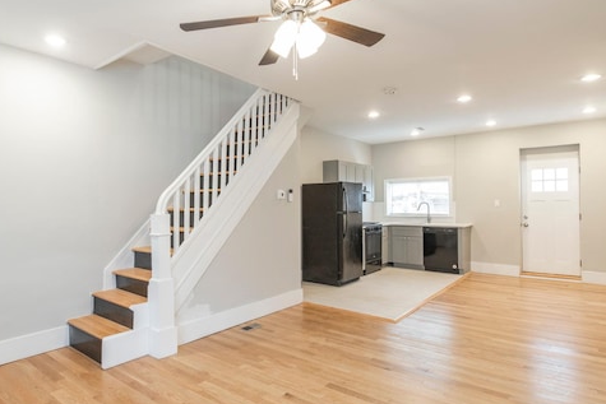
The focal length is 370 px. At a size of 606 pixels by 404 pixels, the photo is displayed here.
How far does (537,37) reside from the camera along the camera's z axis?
10.3 ft

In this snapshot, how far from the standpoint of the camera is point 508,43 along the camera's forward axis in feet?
10.6

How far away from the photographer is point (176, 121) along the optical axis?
408 centimetres

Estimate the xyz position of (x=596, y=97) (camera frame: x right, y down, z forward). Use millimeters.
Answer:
(3505, -1263, 4975)

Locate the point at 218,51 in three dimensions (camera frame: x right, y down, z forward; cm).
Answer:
(-73, -127, 312)

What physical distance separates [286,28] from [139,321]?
2.46 metres

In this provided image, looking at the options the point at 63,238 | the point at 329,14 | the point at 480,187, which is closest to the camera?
the point at 329,14

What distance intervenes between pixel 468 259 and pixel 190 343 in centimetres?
552

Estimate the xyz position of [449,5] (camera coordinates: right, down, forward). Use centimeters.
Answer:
(94, -128, 257)

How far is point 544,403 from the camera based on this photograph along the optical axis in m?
2.51

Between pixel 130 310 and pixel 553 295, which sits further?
pixel 553 295

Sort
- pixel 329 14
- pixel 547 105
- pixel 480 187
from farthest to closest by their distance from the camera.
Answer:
pixel 480 187 → pixel 547 105 → pixel 329 14

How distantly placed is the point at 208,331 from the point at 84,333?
108cm

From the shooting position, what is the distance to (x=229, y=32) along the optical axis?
276 centimetres

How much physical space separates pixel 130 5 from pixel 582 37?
337cm

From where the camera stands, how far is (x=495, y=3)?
2.57 m

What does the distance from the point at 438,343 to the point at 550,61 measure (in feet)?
8.98

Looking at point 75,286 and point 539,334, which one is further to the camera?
point 539,334

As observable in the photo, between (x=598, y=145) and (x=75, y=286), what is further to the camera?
(x=598, y=145)

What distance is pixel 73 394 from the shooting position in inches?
90.4

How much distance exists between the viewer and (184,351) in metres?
3.09

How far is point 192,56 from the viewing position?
3208mm

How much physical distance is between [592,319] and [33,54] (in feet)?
19.7
